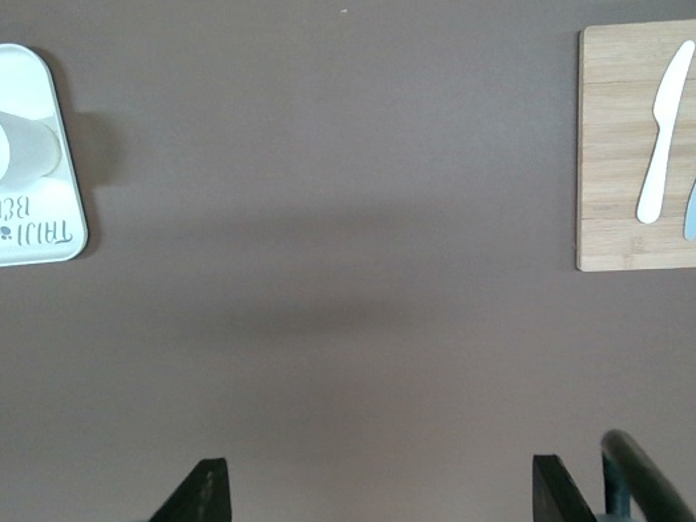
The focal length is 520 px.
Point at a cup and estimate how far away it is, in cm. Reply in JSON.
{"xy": [21, 148], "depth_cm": 47.3}
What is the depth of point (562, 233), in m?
0.54
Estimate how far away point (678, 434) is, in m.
0.59
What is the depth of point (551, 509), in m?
0.12
